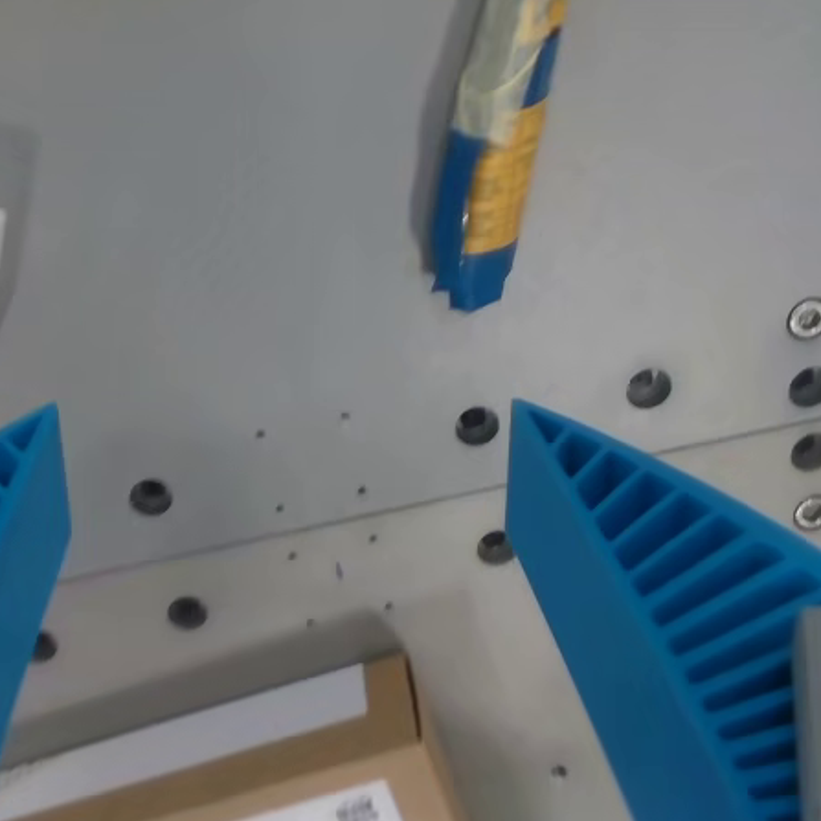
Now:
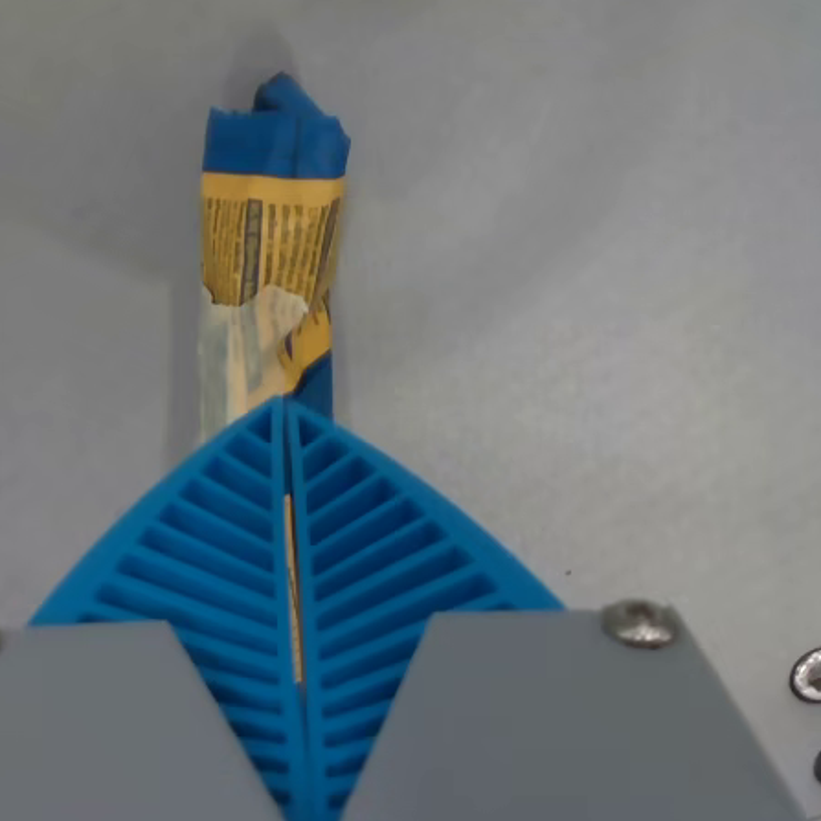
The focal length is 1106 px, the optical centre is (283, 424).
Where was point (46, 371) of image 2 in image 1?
[361, 20]
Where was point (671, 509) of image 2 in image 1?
[740, 185]
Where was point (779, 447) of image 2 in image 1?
[817, 150]
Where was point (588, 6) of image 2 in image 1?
out of view
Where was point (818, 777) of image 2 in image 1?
[790, 398]
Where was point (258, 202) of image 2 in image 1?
out of view
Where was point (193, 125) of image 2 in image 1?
out of view
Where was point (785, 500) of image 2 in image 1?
[812, 189]
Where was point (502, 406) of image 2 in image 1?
[651, 93]
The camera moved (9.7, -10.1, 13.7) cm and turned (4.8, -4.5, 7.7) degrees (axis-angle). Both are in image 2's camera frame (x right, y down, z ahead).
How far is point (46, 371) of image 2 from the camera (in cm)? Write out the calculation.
In image 1: (361, 20)
Lens distortion: small
With the camera's turn undone = (361, 20) rotated by (-4.8, 4.5, -7.7) degrees = (398, 107)
Parallax in x = 398 − 46 = 352 px
Pixels from centre = 398 − 283 = 115 px
Depth = (focal length × move right − pixels from centre × move ahead) / parallax = (1106 × 9.7 − 115 × 13.7) / 352 = (10728.2 − 1575.5) / 352 = 9152.7 / 352 = 26.0 cm
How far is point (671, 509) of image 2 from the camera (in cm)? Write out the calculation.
In image 1: (740, 185)
Lens distortion: small
With the camera's turn undone = (740, 185) rotated by (-4.8, 4.5, -7.7) degrees = (805, 208)
Parallax in y = 208 − 509 = -301 px
Pixels from centre = 208 − 424 = -216 px
Depth = (focal length × move down − pixels from centre × move ahead) / parallax = (1106 × (-10.1) − (-216) × 13.7) / (-301) = (-11170.6 − (-2959.2)) / (-301) = -8211.4 / (-301) = 27.3 cm
